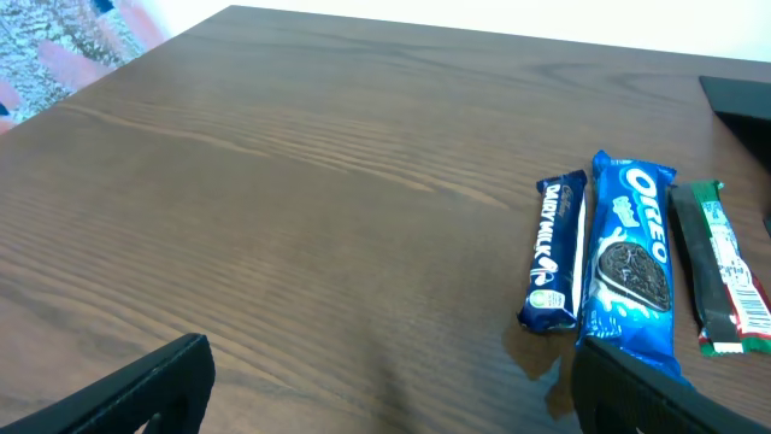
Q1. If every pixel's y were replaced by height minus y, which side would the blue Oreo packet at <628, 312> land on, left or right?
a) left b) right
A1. b

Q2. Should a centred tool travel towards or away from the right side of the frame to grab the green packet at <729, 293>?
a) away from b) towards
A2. b

